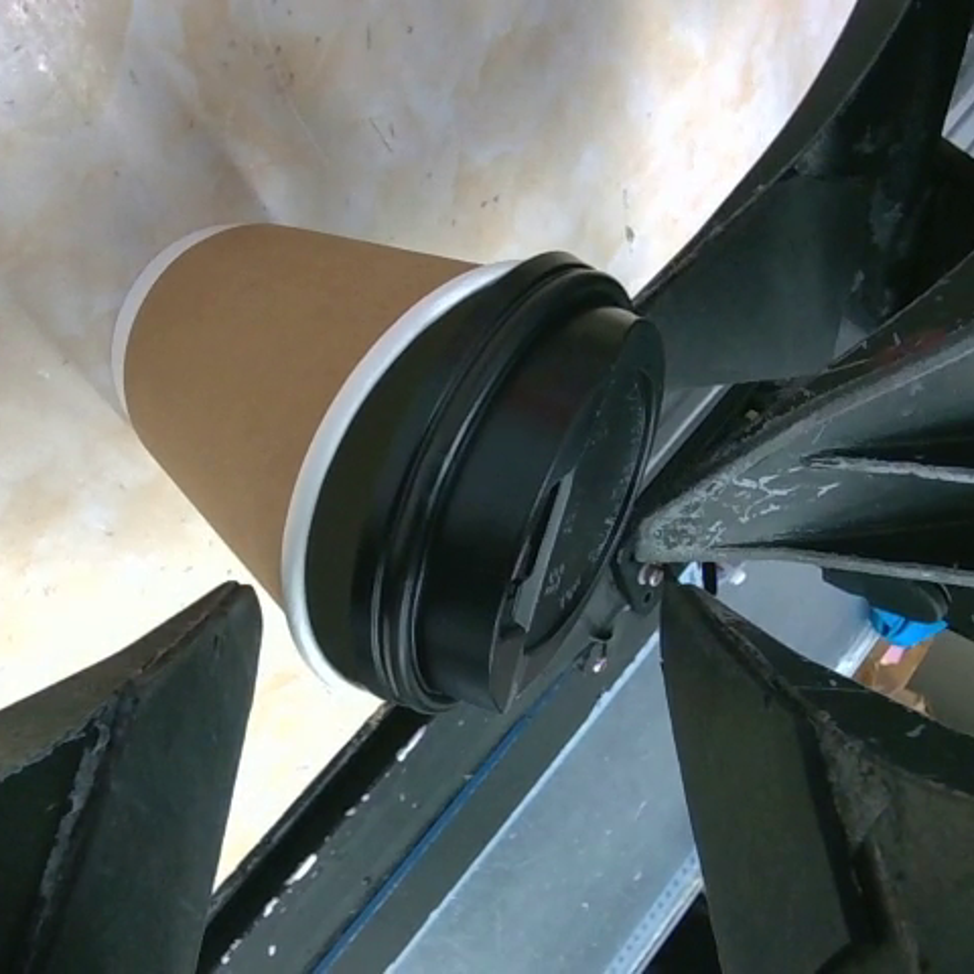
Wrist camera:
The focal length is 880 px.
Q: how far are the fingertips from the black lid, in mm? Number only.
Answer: 26
